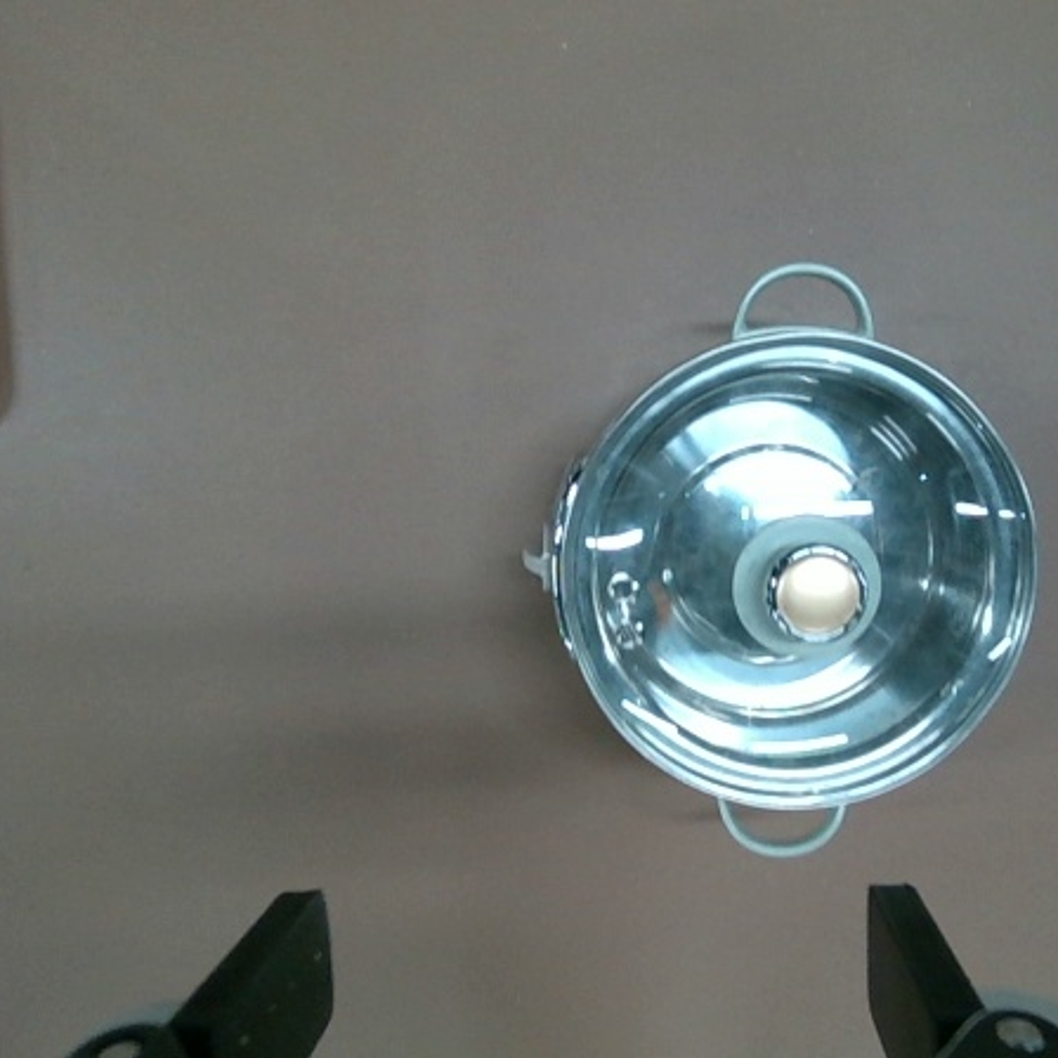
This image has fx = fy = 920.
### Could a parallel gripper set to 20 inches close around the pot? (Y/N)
Y.

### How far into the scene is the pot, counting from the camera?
It's roughly 16.2 inches from the lens.

